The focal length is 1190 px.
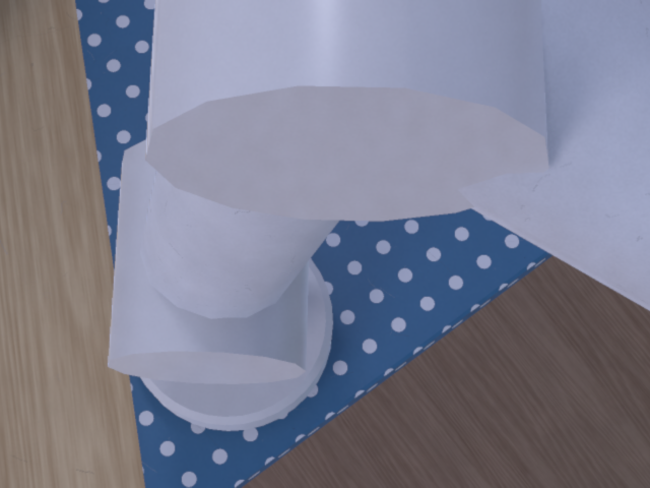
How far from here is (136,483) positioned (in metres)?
0.664

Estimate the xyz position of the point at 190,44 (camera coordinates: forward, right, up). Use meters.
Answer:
(0.235, -0.027, 0.039)

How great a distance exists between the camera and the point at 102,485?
66.4 cm

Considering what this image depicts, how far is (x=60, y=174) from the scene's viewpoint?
0.712 metres

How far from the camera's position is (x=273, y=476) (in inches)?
58.46

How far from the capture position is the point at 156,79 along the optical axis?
24.3 centimetres

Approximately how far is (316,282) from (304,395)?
64 mm

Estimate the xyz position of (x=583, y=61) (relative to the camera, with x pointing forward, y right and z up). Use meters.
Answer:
(0.252, 0.054, 0.038)

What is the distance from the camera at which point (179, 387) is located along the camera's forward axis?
644 millimetres

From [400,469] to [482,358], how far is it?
177mm

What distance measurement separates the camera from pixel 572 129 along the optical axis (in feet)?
0.838

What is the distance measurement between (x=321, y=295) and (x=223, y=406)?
0.264 ft

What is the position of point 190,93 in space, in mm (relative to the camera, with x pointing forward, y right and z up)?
(232, -26, 29)

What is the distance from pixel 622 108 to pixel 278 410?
1.367 feet

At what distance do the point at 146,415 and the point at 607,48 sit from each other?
47.1cm

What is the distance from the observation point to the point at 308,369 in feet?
2.125

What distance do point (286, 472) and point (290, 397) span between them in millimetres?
866

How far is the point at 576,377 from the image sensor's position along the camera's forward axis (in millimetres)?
1523
